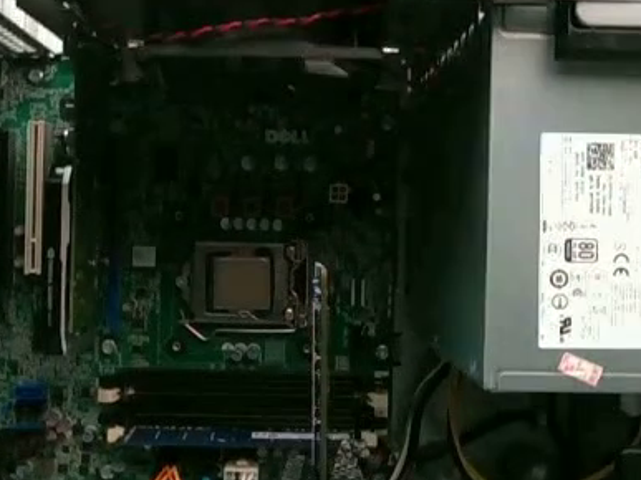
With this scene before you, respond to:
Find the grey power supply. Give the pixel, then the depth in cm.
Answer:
(580, 239), 24.2 cm

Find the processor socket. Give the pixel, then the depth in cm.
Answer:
(244, 285), 37.1 cm

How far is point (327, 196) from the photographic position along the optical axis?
1.238 feet

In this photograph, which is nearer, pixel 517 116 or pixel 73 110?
pixel 517 116

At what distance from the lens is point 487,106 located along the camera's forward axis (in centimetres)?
24.3

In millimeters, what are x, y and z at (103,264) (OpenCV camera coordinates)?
(-116, 13, 345)

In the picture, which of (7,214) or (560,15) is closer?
(560,15)

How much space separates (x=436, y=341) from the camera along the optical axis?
318mm

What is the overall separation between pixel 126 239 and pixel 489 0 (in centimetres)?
23.5

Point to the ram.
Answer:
(318,353)

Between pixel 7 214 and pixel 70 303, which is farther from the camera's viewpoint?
pixel 7 214

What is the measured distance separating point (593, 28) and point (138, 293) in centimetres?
26.5

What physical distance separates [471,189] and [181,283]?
0.18 meters

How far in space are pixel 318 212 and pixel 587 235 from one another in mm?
167

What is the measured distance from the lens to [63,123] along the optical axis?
36.6 centimetres

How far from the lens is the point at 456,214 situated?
28.6 centimetres

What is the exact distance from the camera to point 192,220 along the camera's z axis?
37.3 cm

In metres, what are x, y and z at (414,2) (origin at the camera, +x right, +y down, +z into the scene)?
(0.033, -0.083, 0.230)

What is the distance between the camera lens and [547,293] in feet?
0.79

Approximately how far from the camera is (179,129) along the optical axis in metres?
0.37
